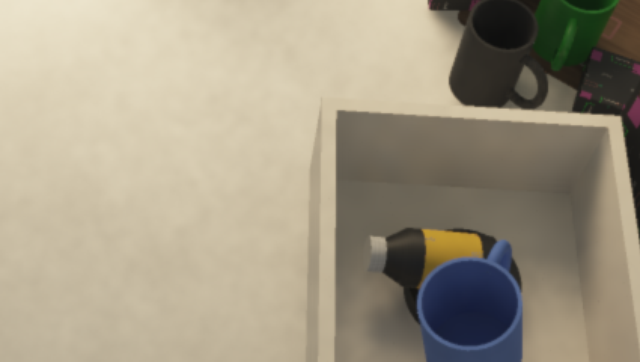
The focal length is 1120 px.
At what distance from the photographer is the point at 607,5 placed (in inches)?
44.02

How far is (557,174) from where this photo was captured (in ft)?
3.400

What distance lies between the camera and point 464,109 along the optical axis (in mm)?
962

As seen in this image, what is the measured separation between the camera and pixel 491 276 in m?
0.839

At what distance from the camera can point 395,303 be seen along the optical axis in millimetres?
993

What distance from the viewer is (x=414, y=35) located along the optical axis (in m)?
1.148
